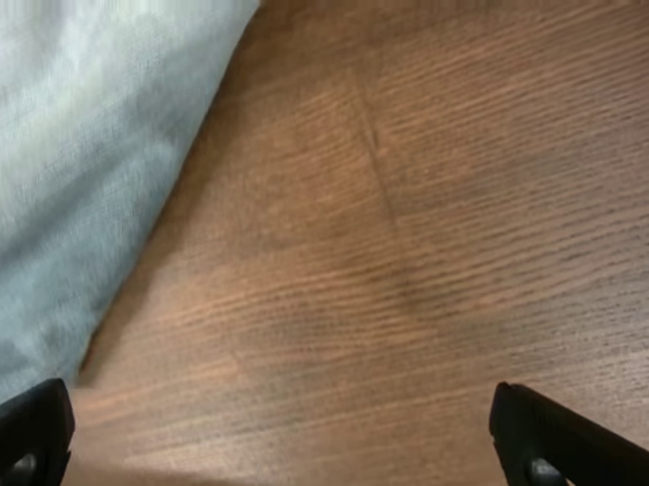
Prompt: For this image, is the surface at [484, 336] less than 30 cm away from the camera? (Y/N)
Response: Y

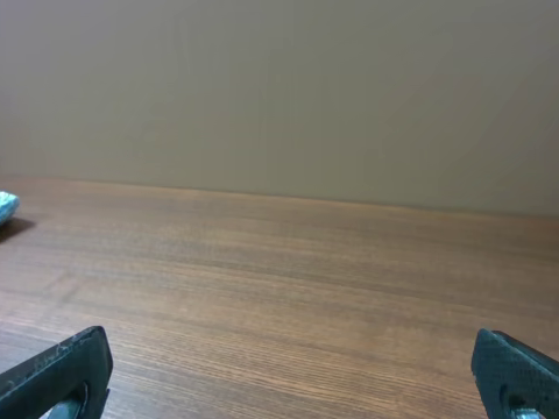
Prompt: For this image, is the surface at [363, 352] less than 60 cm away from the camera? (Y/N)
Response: Y

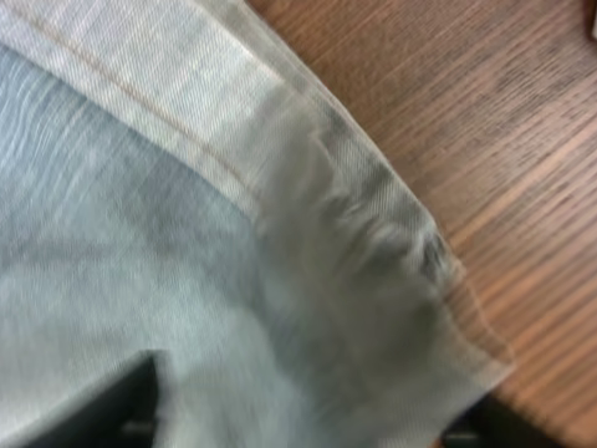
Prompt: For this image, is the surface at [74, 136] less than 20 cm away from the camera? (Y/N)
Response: Y

